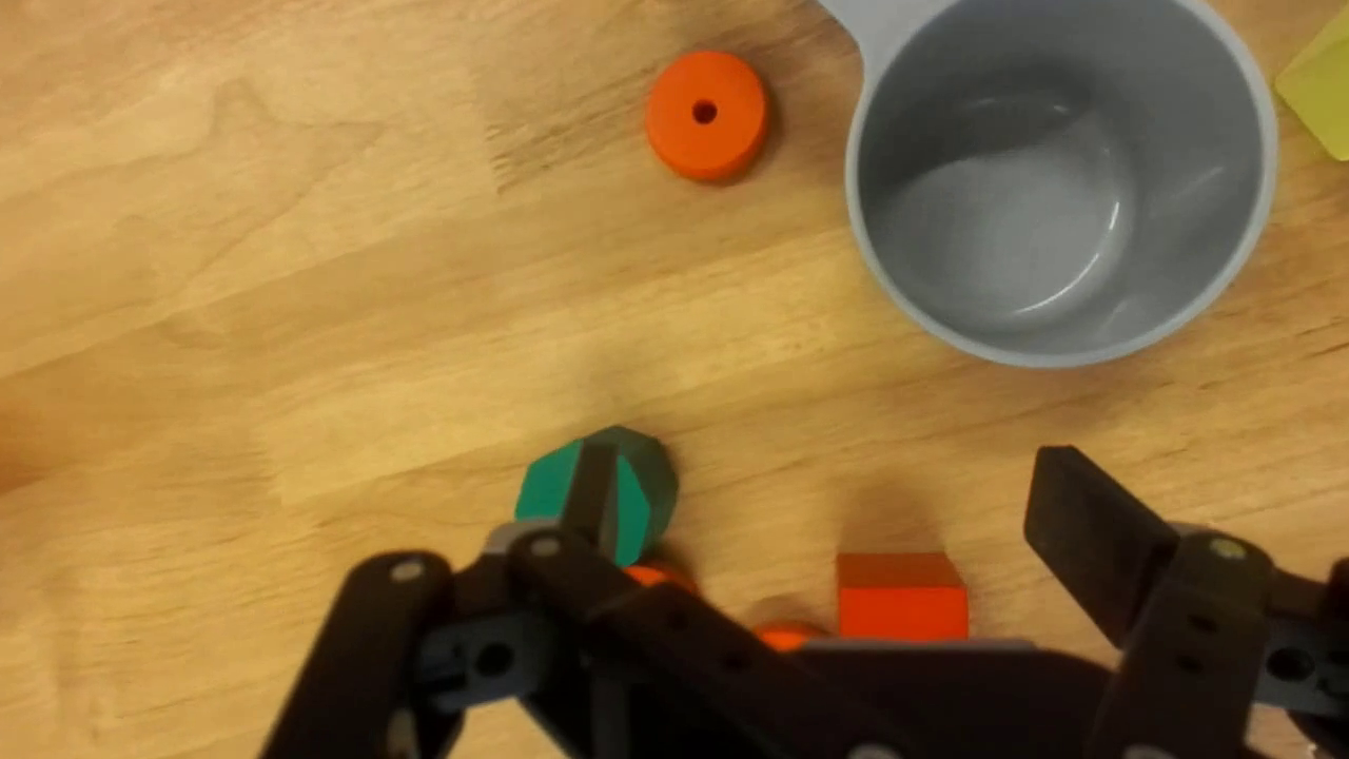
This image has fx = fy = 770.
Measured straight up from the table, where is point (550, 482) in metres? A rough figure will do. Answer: 0.04 m
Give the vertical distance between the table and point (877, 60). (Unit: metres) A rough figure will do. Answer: 0.06 m
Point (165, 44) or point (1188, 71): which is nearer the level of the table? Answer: point (165, 44)
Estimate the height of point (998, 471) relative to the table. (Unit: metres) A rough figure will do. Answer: 0.00 m
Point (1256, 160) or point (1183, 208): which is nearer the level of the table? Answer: point (1183, 208)
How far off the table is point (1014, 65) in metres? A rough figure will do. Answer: 0.03 m
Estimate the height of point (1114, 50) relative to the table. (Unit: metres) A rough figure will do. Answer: 0.04 m
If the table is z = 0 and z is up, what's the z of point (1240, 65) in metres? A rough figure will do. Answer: 0.06 m
